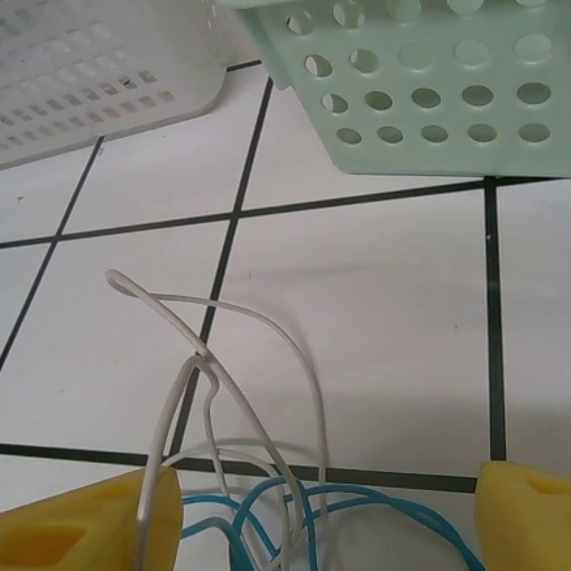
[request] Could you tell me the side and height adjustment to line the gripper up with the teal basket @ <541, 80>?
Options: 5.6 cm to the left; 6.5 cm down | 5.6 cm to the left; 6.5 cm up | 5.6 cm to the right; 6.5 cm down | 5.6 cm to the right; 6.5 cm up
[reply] 5.6 cm to the right; 6.5 cm up
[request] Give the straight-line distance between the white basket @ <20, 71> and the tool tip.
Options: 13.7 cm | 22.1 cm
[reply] 22.1 cm
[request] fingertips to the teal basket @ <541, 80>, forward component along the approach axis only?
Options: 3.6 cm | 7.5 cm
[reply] 7.5 cm
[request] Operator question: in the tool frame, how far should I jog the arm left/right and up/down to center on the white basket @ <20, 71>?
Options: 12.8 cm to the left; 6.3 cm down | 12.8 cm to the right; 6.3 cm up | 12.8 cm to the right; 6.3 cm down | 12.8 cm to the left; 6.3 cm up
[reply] 12.8 cm to the left; 6.3 cm up
